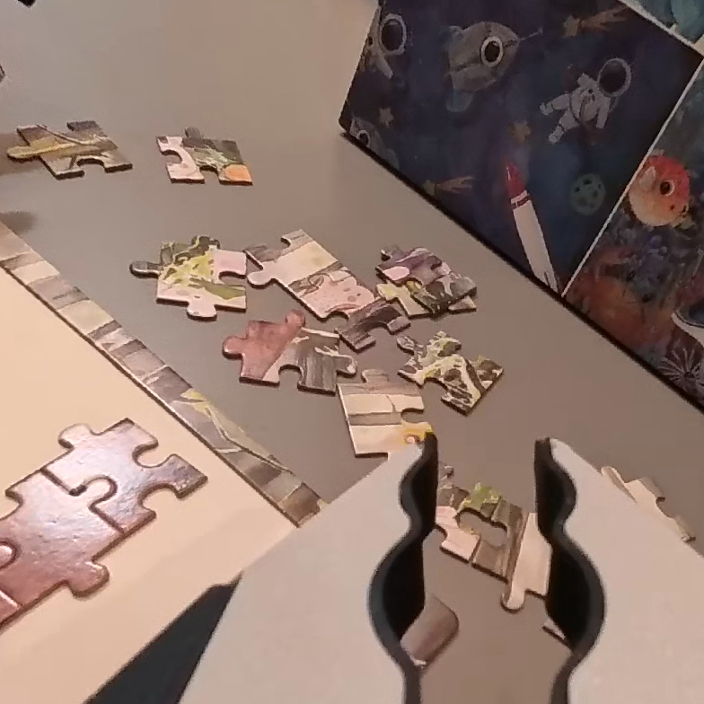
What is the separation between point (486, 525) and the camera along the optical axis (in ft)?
0.787

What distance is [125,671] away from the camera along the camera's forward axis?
0.269 ft

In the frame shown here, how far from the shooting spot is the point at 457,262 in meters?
0.351

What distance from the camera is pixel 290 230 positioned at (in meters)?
0.343

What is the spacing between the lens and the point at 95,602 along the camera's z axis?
202 millimetres

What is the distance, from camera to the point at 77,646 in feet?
0.631

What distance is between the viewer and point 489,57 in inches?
13.84
